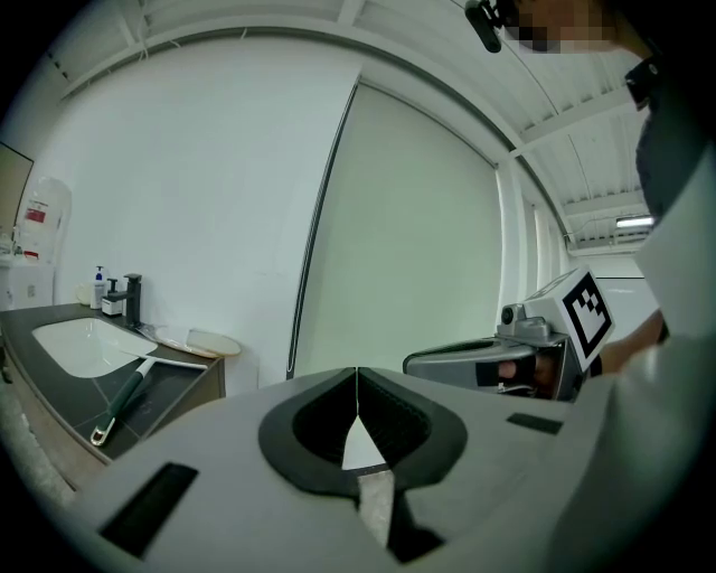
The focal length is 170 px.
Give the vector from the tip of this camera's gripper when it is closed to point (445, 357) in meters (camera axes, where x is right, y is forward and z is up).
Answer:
(0.065, 0.014, -0.007)

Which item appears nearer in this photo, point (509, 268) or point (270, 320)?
point (270, 320)

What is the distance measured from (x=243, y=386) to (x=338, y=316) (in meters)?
0.52

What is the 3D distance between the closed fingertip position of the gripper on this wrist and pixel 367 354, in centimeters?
84.1

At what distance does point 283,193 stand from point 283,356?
59.6 cm

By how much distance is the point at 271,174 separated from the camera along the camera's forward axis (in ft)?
1.74

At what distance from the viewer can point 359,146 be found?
2.825 feet

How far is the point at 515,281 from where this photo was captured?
46.63 inches

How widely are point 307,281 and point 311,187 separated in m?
0.41

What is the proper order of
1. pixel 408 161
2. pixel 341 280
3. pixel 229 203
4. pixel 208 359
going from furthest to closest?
pixel 408 161, pixel 341 280, pixel 229 203, pixel 208 359

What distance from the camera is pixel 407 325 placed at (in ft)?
3.14

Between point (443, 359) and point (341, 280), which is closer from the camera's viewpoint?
point (443, 359)

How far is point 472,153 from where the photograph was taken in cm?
123.6

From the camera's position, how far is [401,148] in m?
0.95

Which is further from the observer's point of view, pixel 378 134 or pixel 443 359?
pixel 378 134

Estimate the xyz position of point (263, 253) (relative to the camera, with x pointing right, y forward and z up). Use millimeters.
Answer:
(-323, 530, 108)

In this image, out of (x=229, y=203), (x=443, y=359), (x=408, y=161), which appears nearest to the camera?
(x=443, y=359)

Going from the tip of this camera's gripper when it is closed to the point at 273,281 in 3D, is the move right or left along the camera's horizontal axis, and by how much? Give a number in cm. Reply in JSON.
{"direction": "left", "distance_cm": 29.6}

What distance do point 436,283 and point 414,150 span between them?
3.165ft

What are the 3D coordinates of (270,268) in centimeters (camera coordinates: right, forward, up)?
(-29.9, 53.8, 5.8)

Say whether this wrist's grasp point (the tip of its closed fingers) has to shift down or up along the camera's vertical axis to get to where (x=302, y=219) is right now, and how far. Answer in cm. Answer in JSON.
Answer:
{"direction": "up", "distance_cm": 28.9}

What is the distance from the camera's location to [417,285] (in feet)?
3.21

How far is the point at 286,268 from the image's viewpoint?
55.6 centimetres

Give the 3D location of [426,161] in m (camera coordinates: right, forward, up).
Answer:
(0.504, 1.021, 0.901)

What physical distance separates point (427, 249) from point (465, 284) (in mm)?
443

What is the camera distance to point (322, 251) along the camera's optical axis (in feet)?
2.64

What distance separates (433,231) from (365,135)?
0.77 metres
